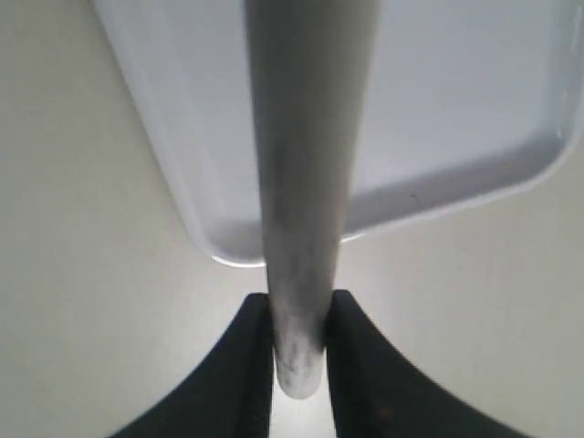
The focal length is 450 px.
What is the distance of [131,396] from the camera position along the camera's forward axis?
24.9 centimetres

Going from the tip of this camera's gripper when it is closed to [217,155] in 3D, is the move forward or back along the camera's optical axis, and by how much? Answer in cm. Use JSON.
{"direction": "forward", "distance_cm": 6.3}

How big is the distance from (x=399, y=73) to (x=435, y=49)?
0.017 metres

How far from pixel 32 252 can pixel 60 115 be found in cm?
6.2

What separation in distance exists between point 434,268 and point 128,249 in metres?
0.166

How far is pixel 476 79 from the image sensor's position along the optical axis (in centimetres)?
19.8

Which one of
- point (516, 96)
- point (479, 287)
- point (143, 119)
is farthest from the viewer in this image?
point (479, 287)

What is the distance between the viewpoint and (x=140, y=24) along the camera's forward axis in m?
0.152

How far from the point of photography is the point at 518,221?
255 millimetres

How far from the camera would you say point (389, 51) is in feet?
0.592

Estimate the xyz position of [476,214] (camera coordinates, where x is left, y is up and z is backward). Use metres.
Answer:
(-0.101, -0.007, -0.244)

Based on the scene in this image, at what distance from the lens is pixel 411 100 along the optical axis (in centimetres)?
19.5

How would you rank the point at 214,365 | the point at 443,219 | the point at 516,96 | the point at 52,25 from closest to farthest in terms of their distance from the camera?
the point at 214,365 → the point at 52,25 → the point at 516,96 → the point at 443,219

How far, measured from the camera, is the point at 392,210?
0.726 ft

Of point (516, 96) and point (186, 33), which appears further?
point (516, 96)

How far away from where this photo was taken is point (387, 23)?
17.4cm

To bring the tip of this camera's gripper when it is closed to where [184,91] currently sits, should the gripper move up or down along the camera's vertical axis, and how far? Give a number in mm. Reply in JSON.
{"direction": "up", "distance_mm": 75}

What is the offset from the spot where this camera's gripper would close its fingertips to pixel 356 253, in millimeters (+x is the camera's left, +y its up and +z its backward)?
(-33, 7, -116)

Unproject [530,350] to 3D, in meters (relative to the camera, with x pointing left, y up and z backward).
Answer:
(-0.177, -0.110, -0.335)

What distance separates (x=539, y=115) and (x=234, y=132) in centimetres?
14.7

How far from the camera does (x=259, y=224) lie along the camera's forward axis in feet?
0.677

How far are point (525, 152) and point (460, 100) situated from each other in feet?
0.171

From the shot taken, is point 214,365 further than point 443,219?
No

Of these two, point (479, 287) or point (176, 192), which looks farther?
point (479, 287)

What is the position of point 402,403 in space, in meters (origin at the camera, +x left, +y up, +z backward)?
(-0.017, -0.030, -0.068)

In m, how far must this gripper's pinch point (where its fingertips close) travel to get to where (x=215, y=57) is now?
0.100

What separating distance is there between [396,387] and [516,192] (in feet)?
0.664
